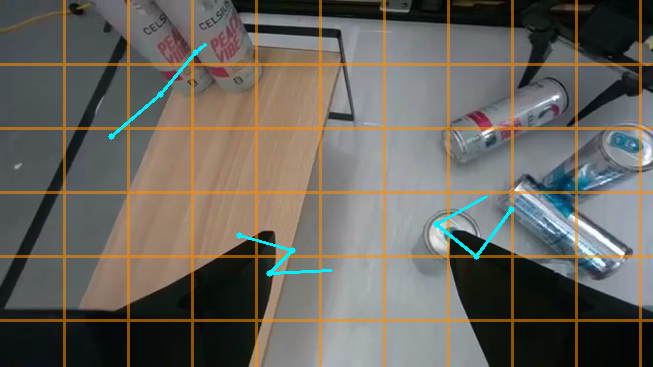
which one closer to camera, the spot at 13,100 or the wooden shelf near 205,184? the wooden shelf near 205,184
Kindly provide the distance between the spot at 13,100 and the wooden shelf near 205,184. 2236mm
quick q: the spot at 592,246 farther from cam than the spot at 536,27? no
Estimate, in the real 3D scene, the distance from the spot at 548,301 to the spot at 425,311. 377mm
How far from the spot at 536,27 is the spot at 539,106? 104mm
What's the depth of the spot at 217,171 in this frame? 347mm
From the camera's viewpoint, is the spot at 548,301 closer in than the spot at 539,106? yes
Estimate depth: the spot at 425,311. 408mm
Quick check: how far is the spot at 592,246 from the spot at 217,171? 414mm
